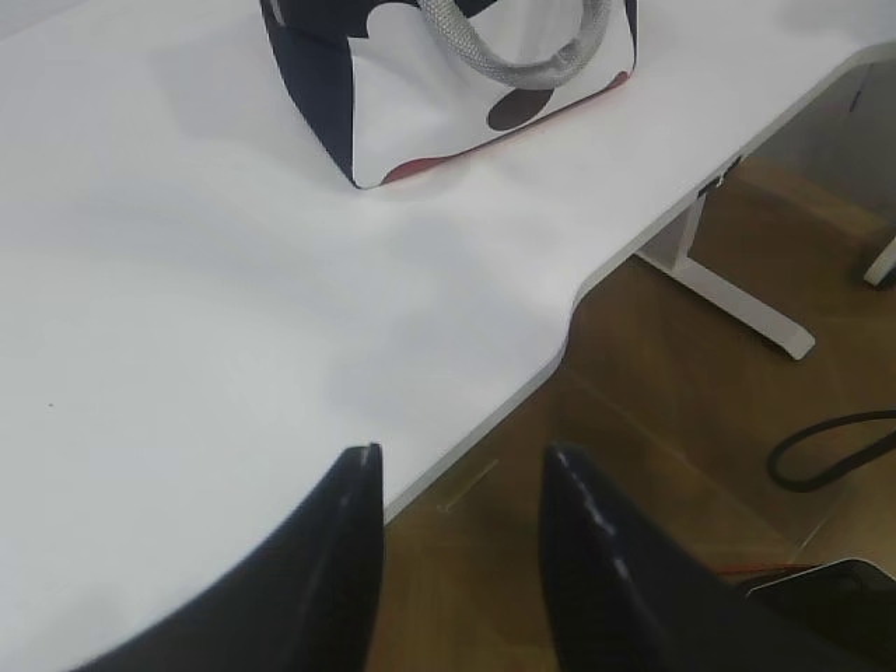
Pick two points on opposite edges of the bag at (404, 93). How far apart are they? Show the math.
Real span: about 21.8 cm
Opposite edges: (289, 93), (598, 93)
Span in the image = 598 - 289 = 309 px
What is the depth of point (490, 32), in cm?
38.5
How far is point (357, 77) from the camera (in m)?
0.403
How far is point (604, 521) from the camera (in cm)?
9.0
